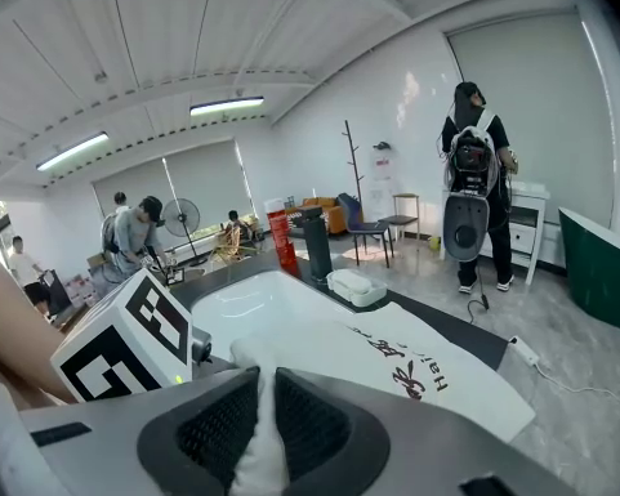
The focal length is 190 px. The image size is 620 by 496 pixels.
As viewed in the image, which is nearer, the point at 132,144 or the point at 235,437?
the point at 235,437

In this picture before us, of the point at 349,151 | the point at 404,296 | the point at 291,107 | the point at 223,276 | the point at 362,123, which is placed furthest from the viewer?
the point at 291,107

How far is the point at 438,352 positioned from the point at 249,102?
391.7 cm

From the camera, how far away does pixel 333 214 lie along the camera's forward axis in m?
3.351

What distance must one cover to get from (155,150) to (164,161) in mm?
347

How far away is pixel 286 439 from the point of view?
7.4 centimetres

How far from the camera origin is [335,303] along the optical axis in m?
0.404

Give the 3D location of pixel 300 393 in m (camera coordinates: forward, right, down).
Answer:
(0.077, -0.002, 0.068)

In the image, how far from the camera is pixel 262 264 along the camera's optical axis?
2.341ft

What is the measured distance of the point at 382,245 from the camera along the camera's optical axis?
9.088ft

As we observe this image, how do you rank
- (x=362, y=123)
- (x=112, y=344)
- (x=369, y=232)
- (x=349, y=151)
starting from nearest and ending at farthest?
(x=112, y=344), (x=369, y=232), (x=362, y=123), (x=349, y=151)

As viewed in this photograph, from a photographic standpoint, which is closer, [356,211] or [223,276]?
[223,276]

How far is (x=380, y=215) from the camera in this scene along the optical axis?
3088 mm

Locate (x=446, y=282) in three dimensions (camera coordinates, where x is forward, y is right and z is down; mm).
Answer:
(1712, 1307, 289)

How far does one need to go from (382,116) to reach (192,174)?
391.0 cm

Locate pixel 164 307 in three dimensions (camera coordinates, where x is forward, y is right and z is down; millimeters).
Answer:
(106, -100, 39)

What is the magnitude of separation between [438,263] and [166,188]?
16.719 feet

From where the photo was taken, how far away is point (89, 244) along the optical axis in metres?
2.712

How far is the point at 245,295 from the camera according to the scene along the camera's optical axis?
0.530 m

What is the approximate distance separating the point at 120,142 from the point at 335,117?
4179mm

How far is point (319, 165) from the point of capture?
391.6cm

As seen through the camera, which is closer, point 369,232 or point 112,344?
point 112,344

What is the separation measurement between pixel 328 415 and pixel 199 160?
507.8cm
